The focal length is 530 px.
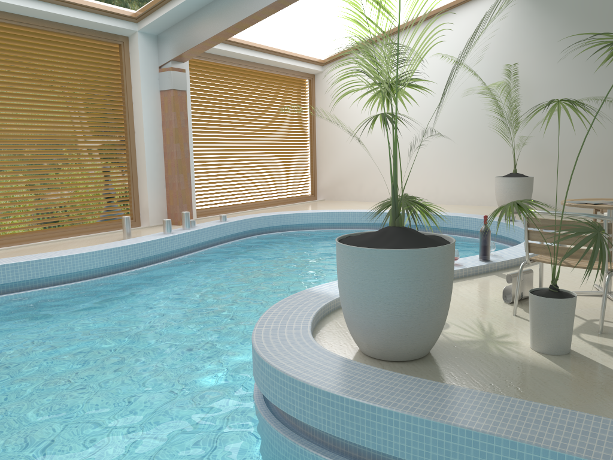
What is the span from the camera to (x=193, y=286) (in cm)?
571

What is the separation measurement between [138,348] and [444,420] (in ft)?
8.29

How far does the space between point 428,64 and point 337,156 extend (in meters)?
2.92

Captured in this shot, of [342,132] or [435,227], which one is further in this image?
[342,132]

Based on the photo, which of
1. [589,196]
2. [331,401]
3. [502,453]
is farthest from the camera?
[589,196]

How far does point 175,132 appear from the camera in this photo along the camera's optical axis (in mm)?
8562

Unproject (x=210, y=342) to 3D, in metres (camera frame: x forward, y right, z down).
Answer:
(3.99, -0.72, 0.84)

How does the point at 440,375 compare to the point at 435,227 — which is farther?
the point at 435,227

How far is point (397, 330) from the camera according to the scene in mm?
2750

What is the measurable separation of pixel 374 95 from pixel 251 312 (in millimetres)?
2129

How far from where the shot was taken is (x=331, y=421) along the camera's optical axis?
2.38m

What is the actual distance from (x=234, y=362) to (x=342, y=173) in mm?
9401

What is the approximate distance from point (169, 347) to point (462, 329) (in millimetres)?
2084

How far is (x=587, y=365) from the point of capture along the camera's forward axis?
2.78 metres

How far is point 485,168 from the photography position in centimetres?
1076

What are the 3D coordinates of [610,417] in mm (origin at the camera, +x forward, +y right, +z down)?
(2242, 1283, 790)

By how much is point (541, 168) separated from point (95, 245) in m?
8.10

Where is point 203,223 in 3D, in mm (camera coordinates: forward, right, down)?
(8406, -1626, -109)

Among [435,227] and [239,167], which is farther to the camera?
[239,167]

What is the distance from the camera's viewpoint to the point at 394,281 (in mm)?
2683

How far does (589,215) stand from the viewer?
3.23 meters

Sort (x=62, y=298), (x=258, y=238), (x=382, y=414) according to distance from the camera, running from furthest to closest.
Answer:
(x=258, y=238)
(x=62, y=298)
(x=382, y=414)

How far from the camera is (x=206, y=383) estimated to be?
10.7 feet
